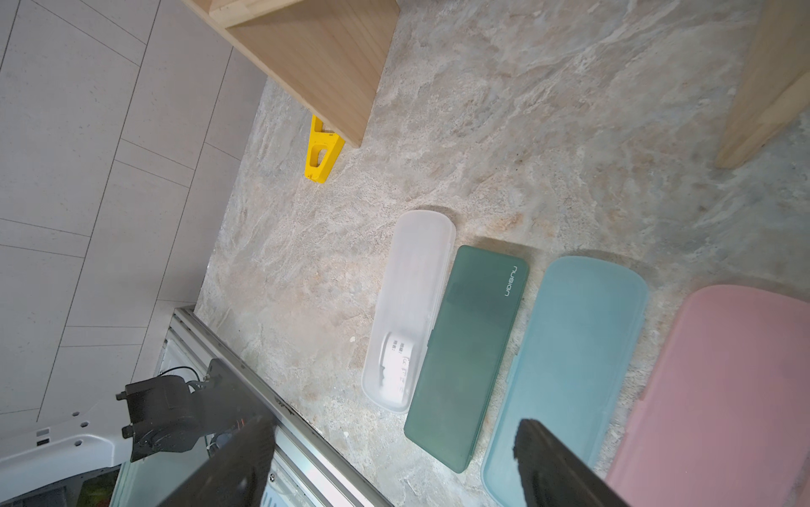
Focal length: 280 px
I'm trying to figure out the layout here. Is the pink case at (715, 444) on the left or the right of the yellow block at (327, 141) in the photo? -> Right.
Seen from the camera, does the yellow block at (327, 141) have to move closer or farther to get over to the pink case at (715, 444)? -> Closer.
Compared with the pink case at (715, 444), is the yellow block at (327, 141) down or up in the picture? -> Up.
